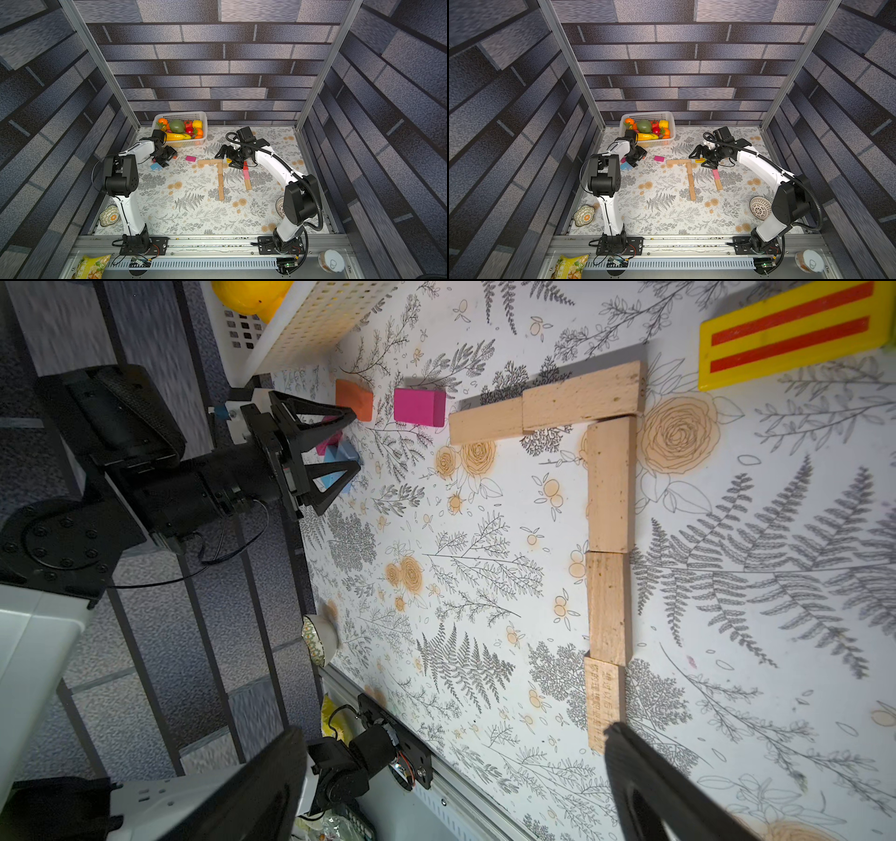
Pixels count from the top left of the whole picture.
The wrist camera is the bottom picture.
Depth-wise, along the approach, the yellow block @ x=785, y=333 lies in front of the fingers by 10cm.
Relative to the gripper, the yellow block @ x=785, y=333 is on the right.
